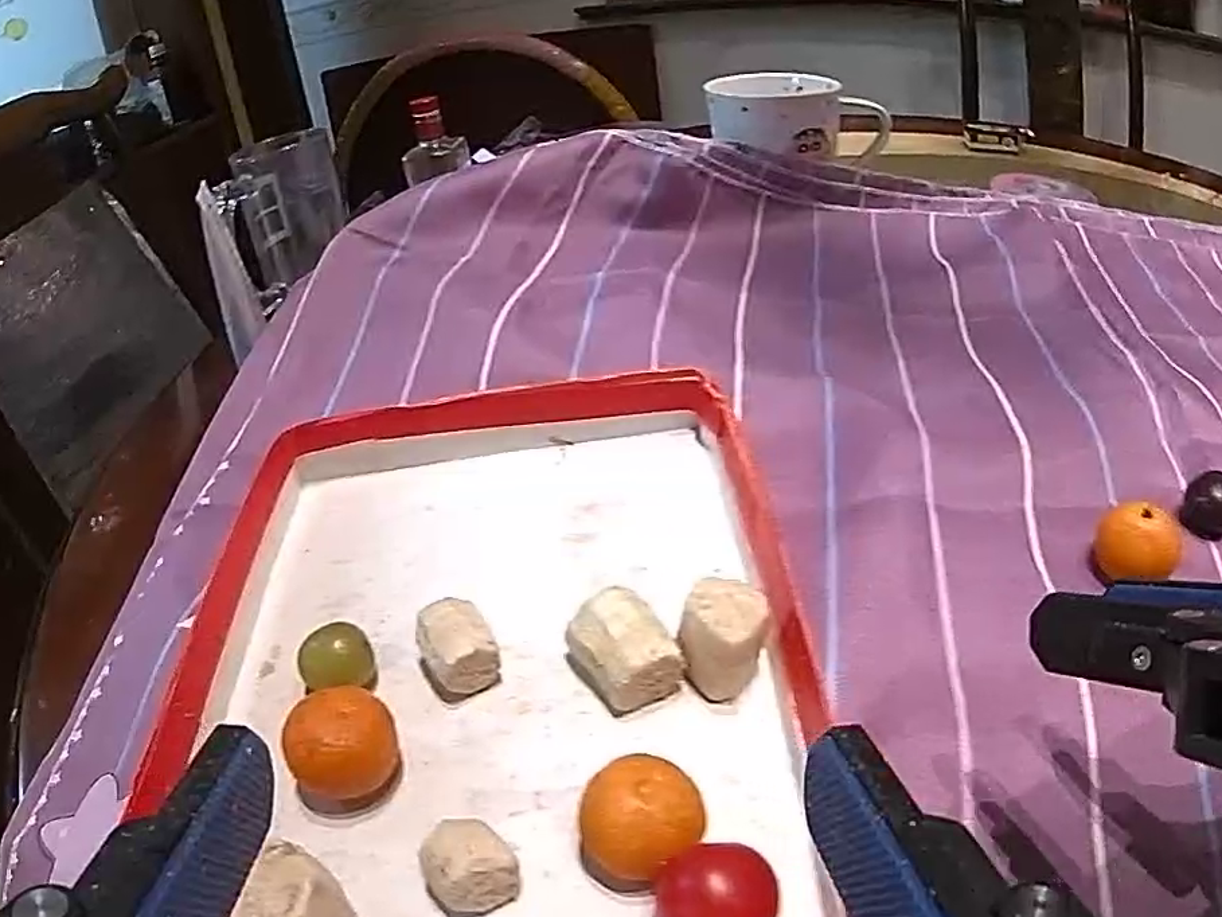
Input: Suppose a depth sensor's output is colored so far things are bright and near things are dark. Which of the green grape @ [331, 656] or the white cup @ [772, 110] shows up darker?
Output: the green grape
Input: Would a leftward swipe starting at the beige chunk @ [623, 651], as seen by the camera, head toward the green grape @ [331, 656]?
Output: yes
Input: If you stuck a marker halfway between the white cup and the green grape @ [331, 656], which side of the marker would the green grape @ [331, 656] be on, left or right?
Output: left
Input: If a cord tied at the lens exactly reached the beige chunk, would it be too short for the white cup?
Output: yes
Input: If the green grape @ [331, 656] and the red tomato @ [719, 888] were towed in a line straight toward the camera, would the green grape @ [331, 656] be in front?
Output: no
